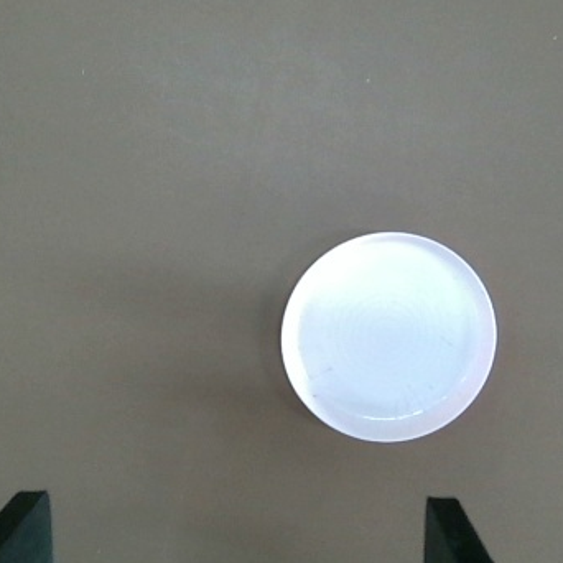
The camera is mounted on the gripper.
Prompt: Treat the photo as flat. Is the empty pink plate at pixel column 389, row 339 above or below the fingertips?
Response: In the photo, the empty pink plate at pixel column 389, row 339 is above the fingertips.

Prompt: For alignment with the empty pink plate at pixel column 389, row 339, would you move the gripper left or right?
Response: For the empty pink plate at pixel column 389, row 339, it's right.

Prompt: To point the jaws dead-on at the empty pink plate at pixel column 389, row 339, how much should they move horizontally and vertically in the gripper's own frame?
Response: The in-plane displacement from the gripper axis to the empty pink plate at pixel column 389, row 339 amounts to 0.107 m right and 0.041 m down.

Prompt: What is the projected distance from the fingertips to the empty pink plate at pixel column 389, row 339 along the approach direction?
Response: That'd be 0.399 m.

